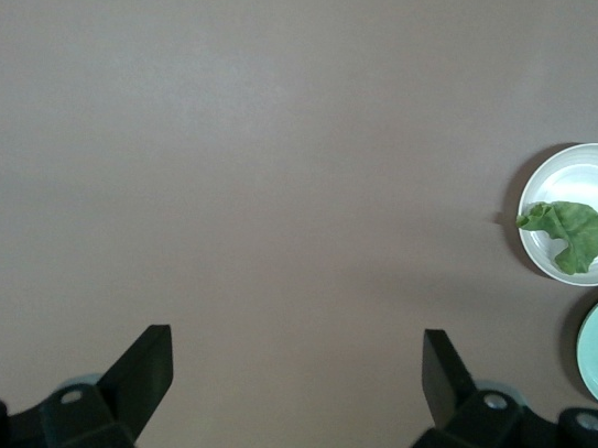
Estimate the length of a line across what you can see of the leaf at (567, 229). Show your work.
True size ≈ 10.8 cm
Opposite edges: (542, 203), (595, 257)
Apparent size = sqrt((595 - 542)^2 + (257 - 203)^2) = 76 px
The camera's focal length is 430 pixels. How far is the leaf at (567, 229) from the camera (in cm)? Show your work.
Distance from the camera = focal length * true size / apparent size = 430 * 10.8 / 76 = 61.1 cm
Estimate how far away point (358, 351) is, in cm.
62.7
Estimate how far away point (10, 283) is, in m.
0.628
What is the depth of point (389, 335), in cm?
62.3
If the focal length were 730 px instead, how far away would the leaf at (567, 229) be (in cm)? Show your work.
Distance from the camera = focal length * true size / apparent size = 730 * 10.8 / 76 = 103.7 cm
